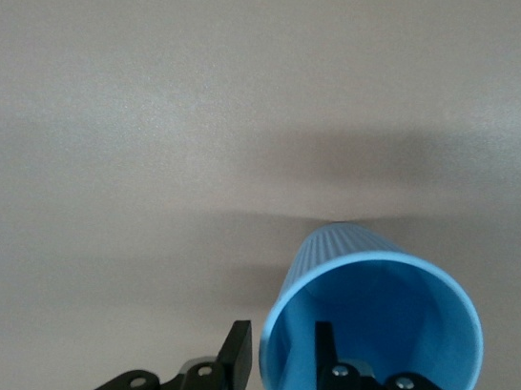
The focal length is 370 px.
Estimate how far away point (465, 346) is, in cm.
13.4
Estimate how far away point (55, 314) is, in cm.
23.6
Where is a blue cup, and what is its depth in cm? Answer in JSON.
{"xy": [402, 318], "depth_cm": 18.8}
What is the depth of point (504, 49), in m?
0.211
